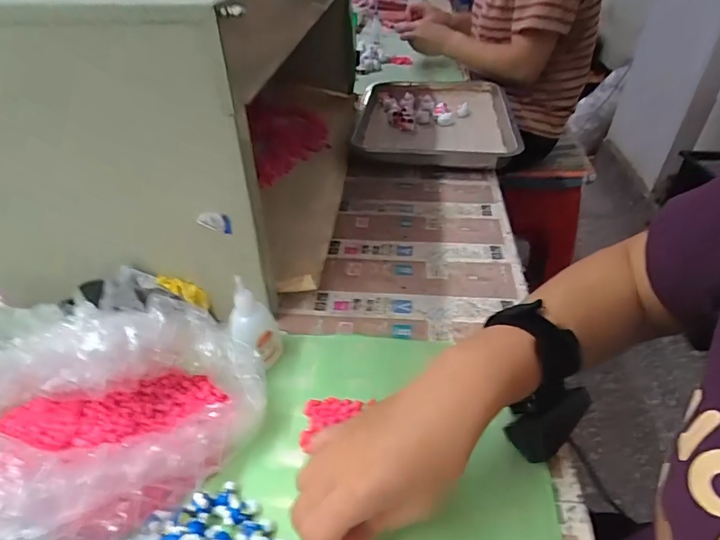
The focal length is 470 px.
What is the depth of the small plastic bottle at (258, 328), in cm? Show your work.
Endpoints: (234, 276), (269, 367)
Actual size: about 8.3 cm
Apparent size = sqrt((269 - 234)^2 + (367 - 276)^2) = 97 px
Distance from the camera = focal length * actual size / apparent size = 470 * 8.3 / 97 = 40.2 cm
